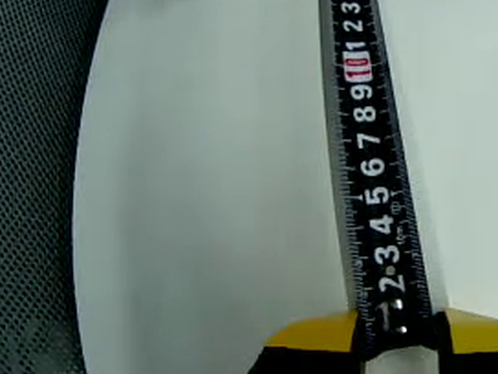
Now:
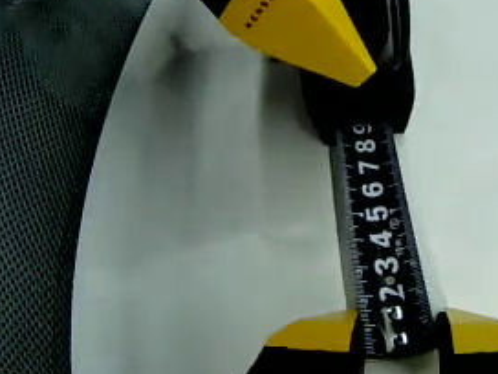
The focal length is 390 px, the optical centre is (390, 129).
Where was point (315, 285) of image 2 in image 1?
out of view
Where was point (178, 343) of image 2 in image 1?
[183, 54]
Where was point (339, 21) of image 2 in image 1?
out of view
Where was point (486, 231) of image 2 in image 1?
out of view
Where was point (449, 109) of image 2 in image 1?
out of view
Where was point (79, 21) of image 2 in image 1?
out of view
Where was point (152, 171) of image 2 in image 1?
out of view
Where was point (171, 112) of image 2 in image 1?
out of view
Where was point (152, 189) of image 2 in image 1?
out of view
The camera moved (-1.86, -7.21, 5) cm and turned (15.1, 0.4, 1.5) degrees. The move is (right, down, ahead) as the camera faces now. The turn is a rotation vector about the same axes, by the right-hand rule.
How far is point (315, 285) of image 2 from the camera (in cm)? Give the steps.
In image 1: out of view, so can't triangulate
Depth ≈ 13.4 cm
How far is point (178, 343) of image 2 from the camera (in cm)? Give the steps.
In image 1: (183, 54)
Lens distortion: too large to triangulate
Depth ≈ 11.8 cm
